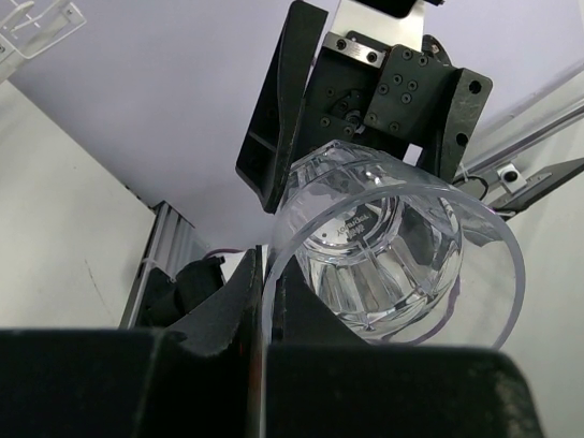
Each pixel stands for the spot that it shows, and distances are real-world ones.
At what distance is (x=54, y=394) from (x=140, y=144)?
810 millimetres

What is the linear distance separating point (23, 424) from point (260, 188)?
18.6cm

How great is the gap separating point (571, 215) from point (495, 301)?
1.150m

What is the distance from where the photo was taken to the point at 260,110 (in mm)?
241

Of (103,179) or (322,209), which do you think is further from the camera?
(103,179)

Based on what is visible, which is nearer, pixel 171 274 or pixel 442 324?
pixel 442 324

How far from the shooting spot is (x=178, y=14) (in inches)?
25.85

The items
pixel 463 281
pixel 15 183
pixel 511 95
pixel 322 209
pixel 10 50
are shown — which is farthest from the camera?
pixel 511 95

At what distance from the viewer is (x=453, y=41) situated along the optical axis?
0.745 meters

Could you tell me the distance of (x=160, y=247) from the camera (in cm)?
77.1

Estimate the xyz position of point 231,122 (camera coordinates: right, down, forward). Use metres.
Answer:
(-0.113, -0.179, 0.776)

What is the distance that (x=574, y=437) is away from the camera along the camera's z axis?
1.759m

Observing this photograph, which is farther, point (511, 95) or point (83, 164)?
point (511, 95)

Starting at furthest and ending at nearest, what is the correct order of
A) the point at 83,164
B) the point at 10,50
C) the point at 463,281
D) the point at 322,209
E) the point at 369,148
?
the point at 83,164
the point at 10,50
the point at 369,148
the point at 463,281
the point at 322,209

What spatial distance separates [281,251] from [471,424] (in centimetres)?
9.1

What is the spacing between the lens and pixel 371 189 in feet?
0.402

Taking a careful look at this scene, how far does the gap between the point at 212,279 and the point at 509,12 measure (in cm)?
68.3

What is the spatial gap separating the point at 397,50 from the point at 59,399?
0.247 metres

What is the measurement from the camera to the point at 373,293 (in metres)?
0.177

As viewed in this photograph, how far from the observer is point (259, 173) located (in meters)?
0.232

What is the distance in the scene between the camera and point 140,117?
75.0 cm

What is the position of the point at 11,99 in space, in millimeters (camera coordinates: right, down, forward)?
(-435, -185, 638)

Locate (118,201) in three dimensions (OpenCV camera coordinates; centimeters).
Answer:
(-30.8, -3.2, 74.2)
